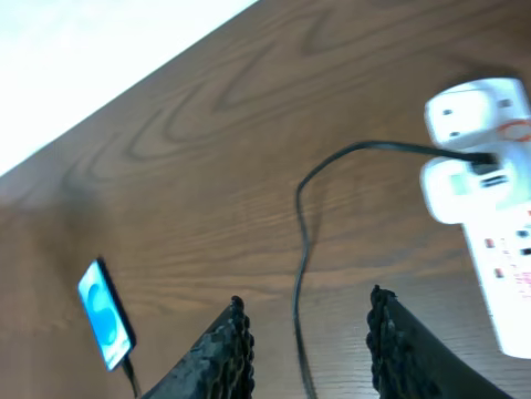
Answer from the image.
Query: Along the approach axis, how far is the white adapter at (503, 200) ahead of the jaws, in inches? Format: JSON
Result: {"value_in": 5.5}
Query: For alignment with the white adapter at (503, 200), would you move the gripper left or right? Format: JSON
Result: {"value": "right"}
